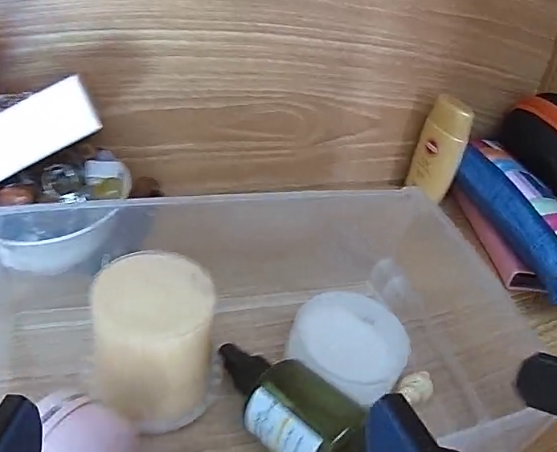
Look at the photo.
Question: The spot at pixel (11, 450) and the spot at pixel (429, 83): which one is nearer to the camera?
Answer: the spot at pixel (11, 450)

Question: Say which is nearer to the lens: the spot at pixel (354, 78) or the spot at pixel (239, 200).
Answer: the spot at pixel (239, 200)

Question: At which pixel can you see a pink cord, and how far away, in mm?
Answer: not in view

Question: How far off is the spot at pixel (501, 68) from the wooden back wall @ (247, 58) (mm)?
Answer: about 256 millimetres

